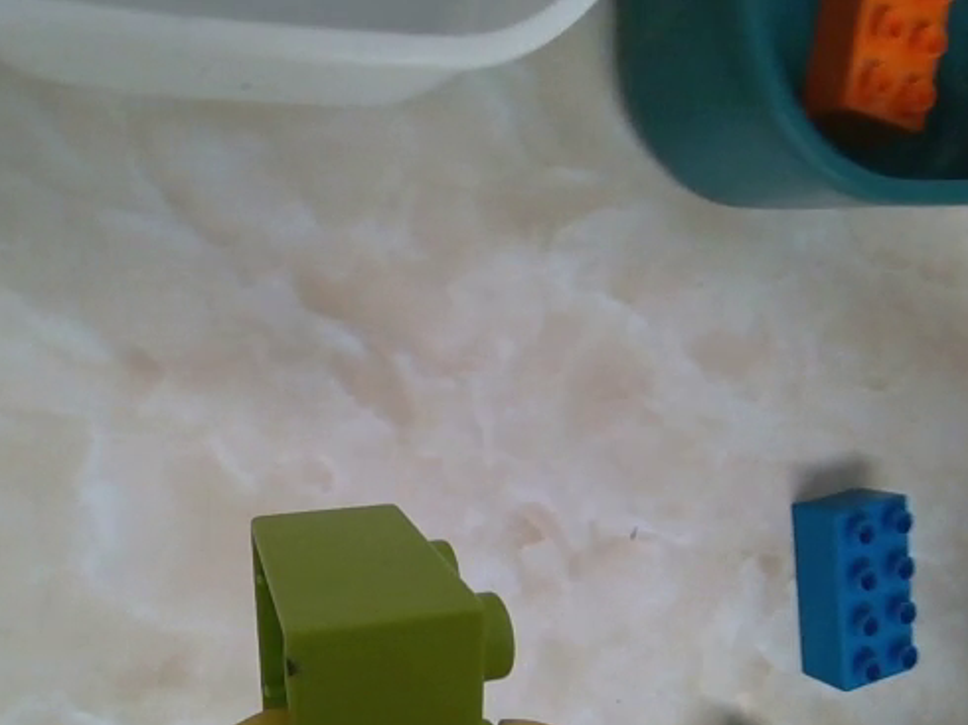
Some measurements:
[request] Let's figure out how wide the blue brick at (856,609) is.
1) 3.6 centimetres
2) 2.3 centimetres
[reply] 1)
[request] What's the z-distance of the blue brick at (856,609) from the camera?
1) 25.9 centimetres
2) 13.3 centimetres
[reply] 1)
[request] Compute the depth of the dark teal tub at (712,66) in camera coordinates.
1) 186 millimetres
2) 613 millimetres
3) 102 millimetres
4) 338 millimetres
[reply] 1)
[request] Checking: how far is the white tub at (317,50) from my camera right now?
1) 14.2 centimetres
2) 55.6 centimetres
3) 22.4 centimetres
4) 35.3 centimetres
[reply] 1)
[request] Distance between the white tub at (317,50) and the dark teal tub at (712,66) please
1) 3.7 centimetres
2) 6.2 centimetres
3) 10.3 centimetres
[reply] 3)
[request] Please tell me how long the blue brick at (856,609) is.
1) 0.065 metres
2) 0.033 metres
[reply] 1)
